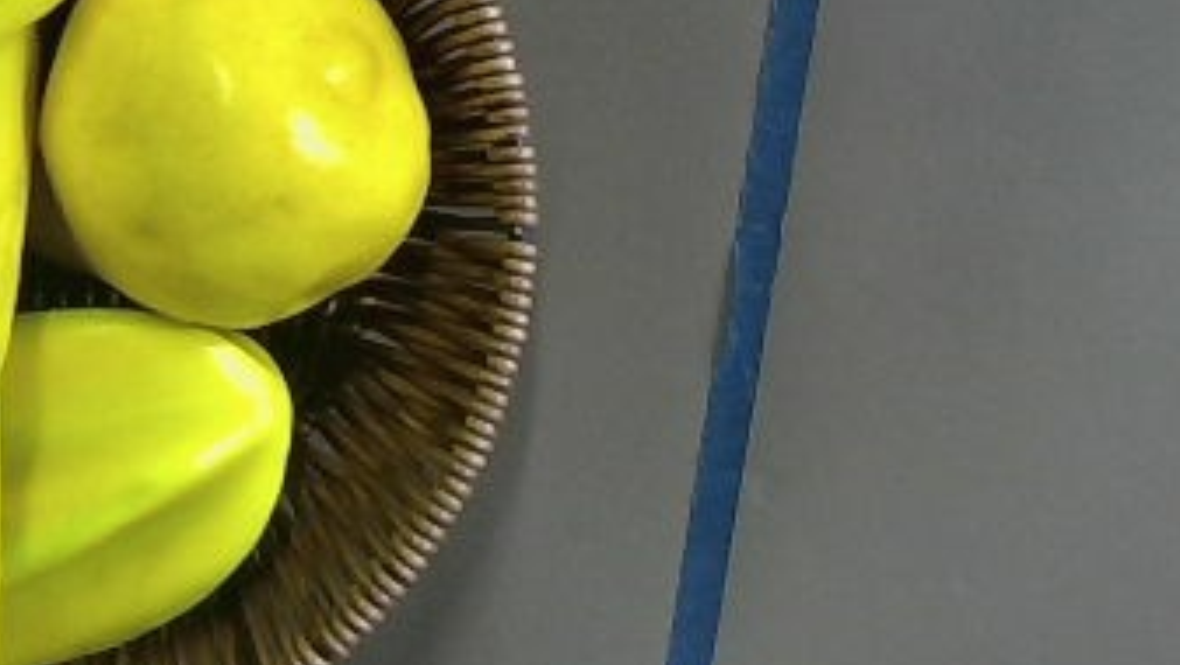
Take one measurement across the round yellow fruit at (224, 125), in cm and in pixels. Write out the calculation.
Actual span ≈ 7.0 cm
Endpoints: (50, 195), (404, 53)
Apparent span = √((404 - 50)² + (195 - 53)²) = 381 px
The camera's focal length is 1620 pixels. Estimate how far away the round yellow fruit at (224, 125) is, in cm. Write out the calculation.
Distance from the camera = focal length · actual span / apparent span = 1620 · 7.0 / 381 = 29.8 cm
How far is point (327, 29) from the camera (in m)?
0.301
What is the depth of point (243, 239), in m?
0.288
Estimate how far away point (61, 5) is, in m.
0.302
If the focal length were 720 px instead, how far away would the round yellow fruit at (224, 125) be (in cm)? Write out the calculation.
Distance from the camera = focal length · actual span / apparent span = 720 · 7.0 / 381 = 13.2 cm
